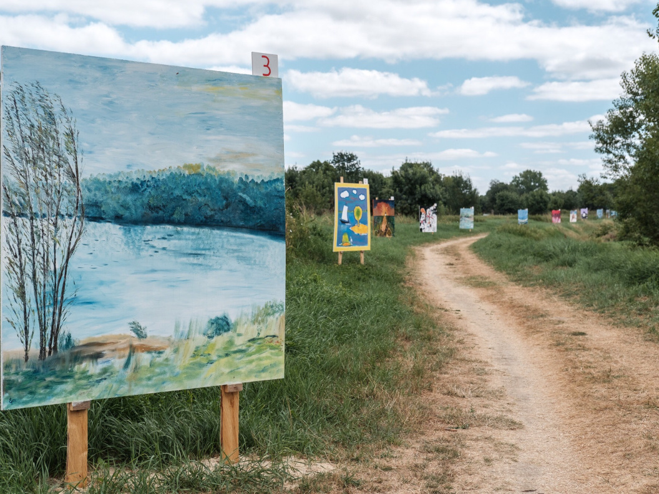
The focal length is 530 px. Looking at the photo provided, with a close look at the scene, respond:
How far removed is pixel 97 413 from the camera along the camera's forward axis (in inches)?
141

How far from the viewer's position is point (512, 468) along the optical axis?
12.5 feet

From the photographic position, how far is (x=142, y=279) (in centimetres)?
330

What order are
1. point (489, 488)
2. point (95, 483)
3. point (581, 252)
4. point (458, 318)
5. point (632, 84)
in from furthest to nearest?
point (632, 84) → point (581, 252) → point (458, 318) → point (489, 488) → point (95, 483)

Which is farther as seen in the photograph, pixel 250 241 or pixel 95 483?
pixel 250 241

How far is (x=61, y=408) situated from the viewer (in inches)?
139

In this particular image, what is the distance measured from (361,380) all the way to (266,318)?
1949 mm

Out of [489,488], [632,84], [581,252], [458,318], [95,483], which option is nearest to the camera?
[95,483]

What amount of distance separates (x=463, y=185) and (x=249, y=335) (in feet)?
189

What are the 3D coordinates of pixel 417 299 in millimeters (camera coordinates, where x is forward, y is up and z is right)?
(10175, -1008, 1698)

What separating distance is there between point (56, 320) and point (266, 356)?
1.37 m

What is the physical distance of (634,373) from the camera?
229 inches

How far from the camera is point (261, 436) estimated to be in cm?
385

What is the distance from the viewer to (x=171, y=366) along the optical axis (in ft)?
11.1

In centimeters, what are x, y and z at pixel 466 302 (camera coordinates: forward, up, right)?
(1045, -111, 272)

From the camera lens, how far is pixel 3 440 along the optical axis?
10.3 feet

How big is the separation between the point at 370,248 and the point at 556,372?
34.0 feet

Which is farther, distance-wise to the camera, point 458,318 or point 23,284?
point 458,318

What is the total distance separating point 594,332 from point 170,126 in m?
6.75

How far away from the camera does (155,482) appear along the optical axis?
3064 millimetres

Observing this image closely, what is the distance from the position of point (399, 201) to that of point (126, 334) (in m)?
36.6

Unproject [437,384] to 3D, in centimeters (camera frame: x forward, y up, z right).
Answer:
(566, -148, 116)

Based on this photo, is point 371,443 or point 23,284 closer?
point 23,284
